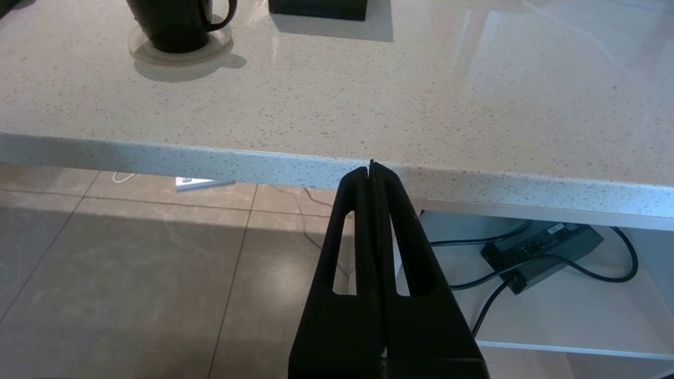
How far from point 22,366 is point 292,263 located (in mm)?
793

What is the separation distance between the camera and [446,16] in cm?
47.8

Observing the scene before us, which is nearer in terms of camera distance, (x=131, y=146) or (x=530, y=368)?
(x=131, y=146)

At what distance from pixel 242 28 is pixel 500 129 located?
31.0cm

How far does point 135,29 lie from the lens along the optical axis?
1.381ft

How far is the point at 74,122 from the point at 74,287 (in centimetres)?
109.4

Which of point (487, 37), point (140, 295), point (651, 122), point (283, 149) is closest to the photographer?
point (283, 149)

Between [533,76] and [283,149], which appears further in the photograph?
[533,76]

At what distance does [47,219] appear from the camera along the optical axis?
1296 mm

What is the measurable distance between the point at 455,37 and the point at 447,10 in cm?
7.2

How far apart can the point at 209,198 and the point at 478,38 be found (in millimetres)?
1157

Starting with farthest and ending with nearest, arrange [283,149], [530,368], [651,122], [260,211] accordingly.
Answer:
[260,211] > [530,368] > [651,122] > [283,149]

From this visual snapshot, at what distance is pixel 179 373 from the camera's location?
1026mm

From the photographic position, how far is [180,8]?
1.196 feet

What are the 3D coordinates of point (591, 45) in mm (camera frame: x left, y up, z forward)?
(-322, 183, 463)

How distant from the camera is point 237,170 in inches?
12.76

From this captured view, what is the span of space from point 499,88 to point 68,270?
136.6cm

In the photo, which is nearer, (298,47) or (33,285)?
(298,47)

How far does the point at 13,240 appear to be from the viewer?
124.1cm

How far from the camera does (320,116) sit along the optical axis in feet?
1.116

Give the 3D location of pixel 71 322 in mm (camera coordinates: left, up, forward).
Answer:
(792, -399, 1093)

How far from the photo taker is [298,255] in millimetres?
1262

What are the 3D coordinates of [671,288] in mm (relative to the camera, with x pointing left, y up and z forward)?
(-608, -180, 662)
